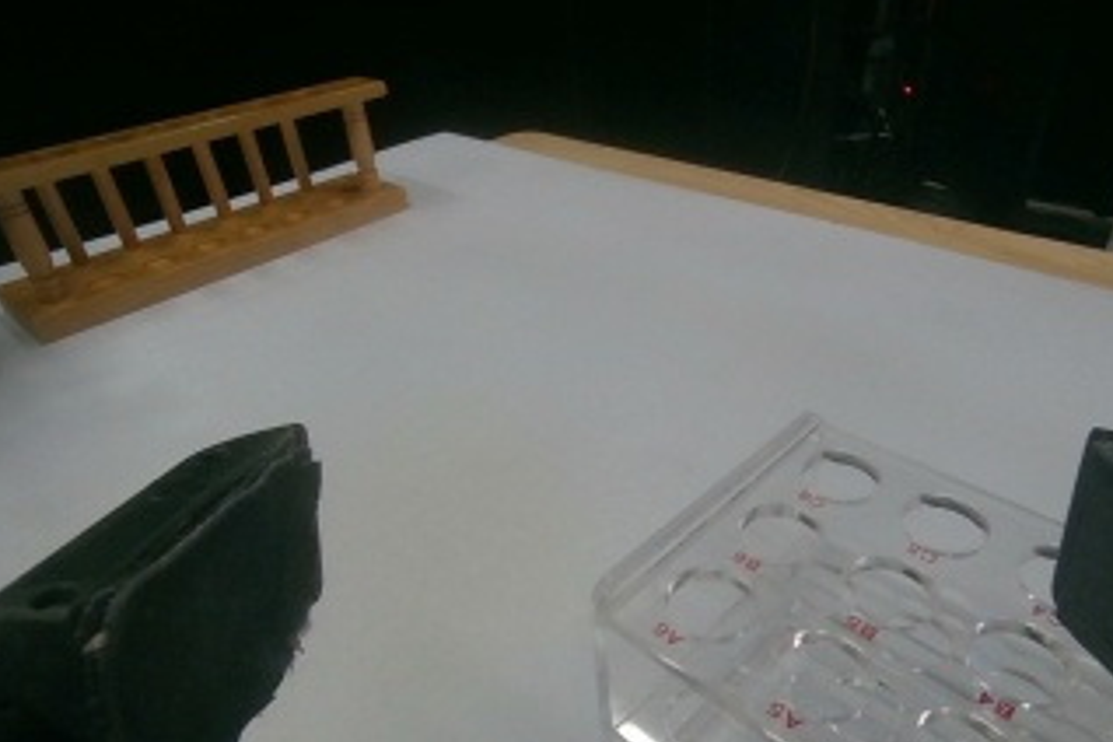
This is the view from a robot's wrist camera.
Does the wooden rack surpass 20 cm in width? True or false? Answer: False.
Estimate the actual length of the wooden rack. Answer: 21.7 cm.
